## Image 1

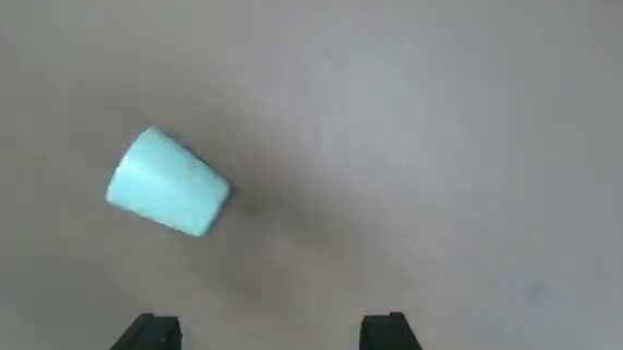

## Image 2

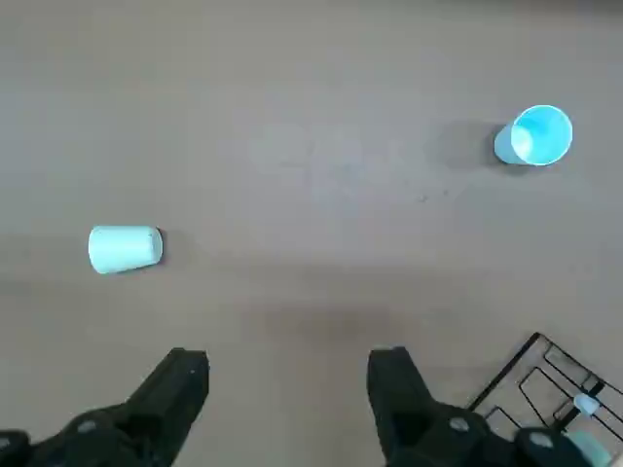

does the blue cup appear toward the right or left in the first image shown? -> Left
